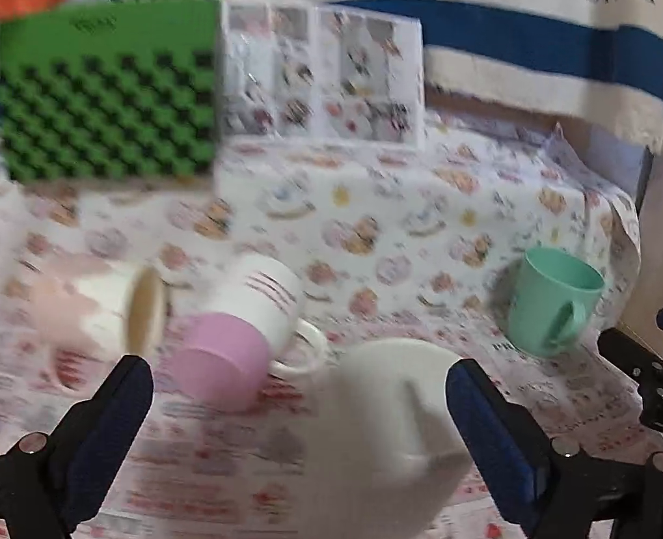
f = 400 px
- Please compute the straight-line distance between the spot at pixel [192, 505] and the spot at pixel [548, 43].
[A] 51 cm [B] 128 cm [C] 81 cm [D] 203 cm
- [A]
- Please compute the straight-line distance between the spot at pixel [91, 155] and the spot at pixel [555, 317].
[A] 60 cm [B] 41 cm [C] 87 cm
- [B]
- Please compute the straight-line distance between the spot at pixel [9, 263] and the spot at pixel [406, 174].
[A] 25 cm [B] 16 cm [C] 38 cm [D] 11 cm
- [C]
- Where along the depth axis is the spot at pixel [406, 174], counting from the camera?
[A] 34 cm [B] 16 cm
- [A]
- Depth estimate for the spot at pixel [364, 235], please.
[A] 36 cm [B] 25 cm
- [A]
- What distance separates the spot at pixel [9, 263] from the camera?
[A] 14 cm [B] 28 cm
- [B]
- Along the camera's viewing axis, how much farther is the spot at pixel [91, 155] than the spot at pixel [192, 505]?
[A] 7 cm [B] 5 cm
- [B]
